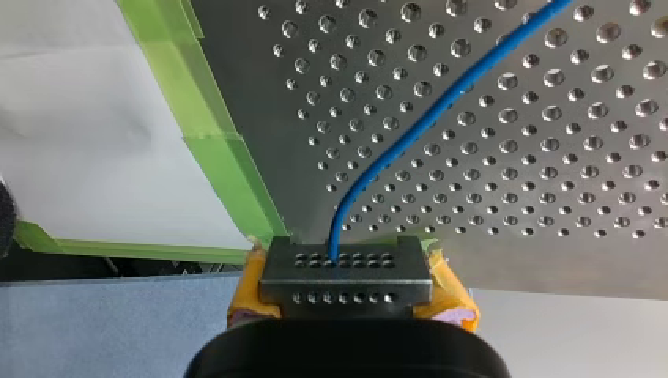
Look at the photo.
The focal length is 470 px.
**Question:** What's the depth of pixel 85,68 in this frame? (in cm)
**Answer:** ~29.9 centimeters

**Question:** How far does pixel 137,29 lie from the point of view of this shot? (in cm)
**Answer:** ~26.1 centimeters

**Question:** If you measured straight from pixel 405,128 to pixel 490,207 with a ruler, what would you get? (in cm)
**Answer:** ~8.0 centimeters

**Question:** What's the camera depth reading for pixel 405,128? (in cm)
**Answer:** ~26.5 centimeters

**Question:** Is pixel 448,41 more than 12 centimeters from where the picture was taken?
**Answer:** Yep

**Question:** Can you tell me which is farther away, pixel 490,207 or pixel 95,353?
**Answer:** Pixel 95,353

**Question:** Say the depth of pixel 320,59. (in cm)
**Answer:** ~24.6 centimeters

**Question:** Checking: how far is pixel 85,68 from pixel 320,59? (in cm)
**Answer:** ~15.8 centimeters

